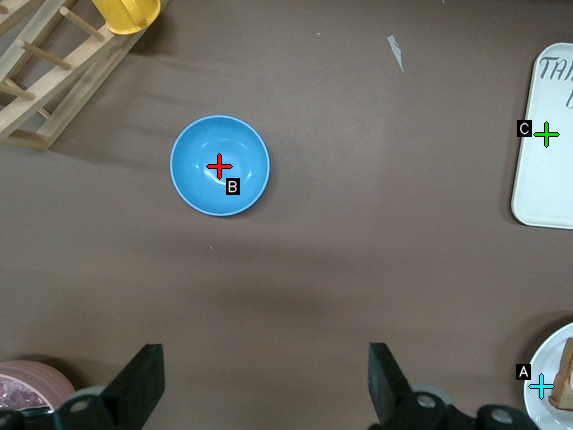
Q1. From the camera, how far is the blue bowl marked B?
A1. 19.8 inches

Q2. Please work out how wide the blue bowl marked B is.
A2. 5.3 inches

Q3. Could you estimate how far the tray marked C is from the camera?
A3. 20.2 inches

